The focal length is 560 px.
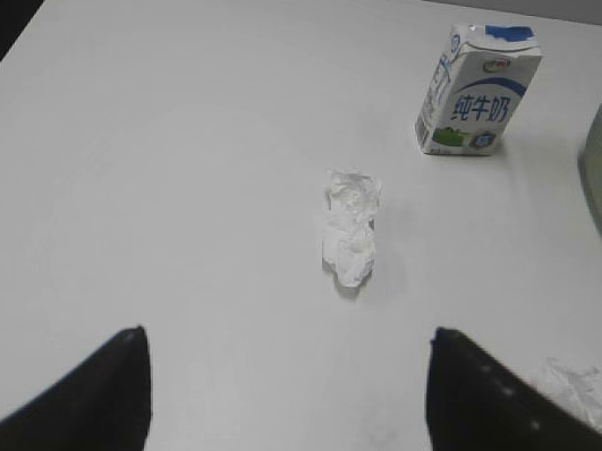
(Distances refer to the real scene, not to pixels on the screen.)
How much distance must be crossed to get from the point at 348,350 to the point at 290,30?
0.368m

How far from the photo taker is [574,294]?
412 mm

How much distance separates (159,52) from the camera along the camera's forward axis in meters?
0.535

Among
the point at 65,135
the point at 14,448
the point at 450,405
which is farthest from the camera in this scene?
the point at 65,135

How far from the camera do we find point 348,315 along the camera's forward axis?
37.6cm

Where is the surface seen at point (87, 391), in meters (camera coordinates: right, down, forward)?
(-0.034, 0.026, 0.088)

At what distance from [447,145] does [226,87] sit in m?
0.205

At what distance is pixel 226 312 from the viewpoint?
36.7cm

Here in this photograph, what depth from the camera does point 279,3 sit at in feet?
2.025

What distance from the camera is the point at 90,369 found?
0.095 m

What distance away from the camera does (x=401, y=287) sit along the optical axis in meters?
0.397

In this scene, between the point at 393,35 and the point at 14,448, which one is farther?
the point at 393,35

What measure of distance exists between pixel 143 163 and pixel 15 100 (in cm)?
13.4

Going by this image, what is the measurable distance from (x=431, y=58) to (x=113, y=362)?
1.814 ft

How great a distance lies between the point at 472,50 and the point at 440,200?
11.6 centimetres

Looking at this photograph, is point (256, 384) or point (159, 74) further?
point (159, 74)

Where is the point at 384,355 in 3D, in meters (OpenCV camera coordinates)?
(0.054, 0.083, 0.361)

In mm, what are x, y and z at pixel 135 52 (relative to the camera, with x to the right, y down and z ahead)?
(-159, -166, 530)

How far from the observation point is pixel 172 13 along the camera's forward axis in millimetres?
580

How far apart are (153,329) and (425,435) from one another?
0.177 m

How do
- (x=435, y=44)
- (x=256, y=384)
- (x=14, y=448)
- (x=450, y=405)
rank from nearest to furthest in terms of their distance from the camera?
1. (x=14, y=448)
2. (x=450, y=405)
3. (x=256, y=384)
4. (x=435, y=44)

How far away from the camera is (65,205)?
405 mm

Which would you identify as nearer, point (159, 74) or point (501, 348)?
point (501, 348)
